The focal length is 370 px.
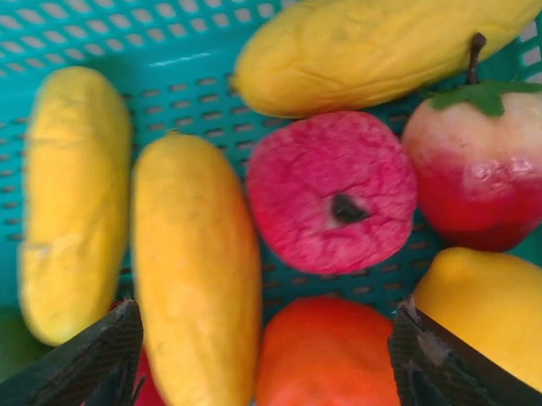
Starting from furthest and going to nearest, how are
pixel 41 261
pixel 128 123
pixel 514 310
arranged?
pixel 128 123, pixel 41 261, pixel 514 310

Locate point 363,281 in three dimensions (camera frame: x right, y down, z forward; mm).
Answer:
(46, 39, 184)

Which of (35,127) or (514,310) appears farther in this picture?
(35,127)

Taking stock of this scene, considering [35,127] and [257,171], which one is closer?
[257,171]

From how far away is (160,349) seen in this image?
14.2 cm

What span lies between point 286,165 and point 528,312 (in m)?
0.095

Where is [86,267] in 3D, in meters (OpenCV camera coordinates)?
(-0.079, 0.027, 0.155)

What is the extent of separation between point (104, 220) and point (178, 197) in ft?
0.135

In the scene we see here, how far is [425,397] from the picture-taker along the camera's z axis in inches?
2.94

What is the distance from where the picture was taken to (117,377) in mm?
80

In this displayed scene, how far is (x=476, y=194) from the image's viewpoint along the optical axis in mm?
135

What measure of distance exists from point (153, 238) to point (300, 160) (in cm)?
6.3

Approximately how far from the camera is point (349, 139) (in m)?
0.128

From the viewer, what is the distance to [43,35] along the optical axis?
0.161 metres

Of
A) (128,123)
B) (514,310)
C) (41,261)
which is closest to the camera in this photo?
(514,310)

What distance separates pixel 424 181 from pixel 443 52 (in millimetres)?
48

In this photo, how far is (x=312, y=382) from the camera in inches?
4.95

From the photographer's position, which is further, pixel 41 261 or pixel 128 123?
pixel 128 123

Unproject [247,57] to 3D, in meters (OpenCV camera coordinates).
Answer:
(-0.010, -0.060, 0.151)

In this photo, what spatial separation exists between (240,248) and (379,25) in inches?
3.95

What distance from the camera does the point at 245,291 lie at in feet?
0.499

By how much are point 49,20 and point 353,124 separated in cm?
13.5

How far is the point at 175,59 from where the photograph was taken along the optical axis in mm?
187
